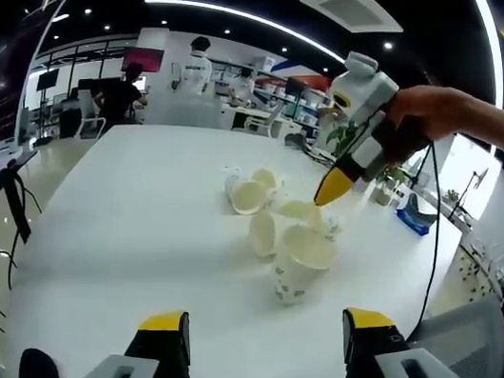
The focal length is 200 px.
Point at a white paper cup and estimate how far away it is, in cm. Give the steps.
Pixel: (245, 193)
Edges: (236, 212), (249, 180)
Apparent span = √((249 - 236)² + (212 - 180)²) = 35 px
True span ≈ 6.9 cm
Depth = focal length · true span / apparent span = 200 · 6.9 / 35 = 39.4 cm
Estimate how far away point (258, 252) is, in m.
0.326
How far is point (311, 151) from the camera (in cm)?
119.3
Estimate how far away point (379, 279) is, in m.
0.361
